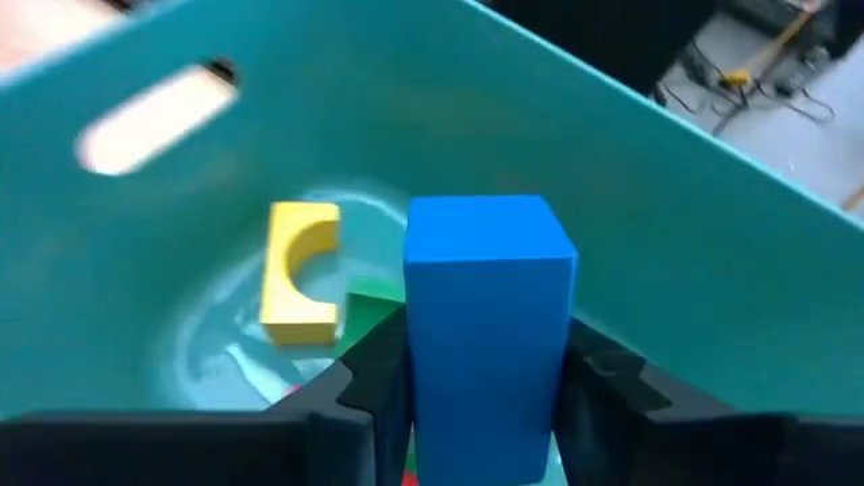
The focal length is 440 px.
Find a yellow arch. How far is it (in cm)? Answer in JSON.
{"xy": [299, 319], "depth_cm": 18.7}
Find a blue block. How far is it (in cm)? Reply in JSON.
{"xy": [490, 251], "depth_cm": 7.5}
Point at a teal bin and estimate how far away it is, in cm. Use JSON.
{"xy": [409, 100], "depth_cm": 20.3}
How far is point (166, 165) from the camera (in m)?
0.160
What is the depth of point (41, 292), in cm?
13.3
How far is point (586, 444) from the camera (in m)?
0.076
